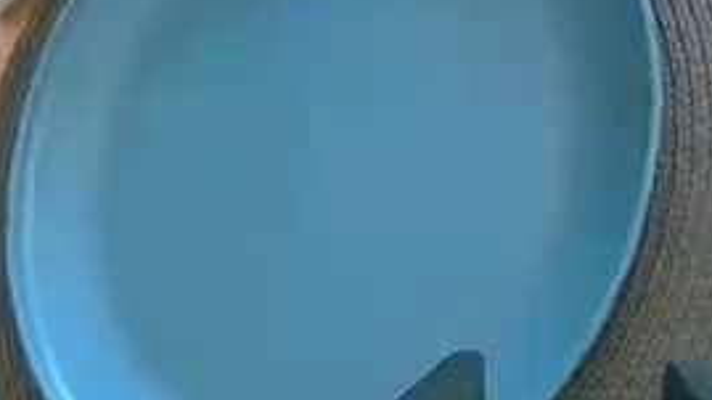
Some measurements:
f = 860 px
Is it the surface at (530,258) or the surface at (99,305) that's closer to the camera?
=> surface at (530,258)
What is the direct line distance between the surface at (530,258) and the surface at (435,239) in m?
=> 0.036
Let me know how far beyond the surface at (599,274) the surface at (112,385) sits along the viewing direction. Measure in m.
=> 0.088
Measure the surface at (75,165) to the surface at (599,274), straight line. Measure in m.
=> 0.231
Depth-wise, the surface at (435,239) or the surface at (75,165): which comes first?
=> surface at (435,239)
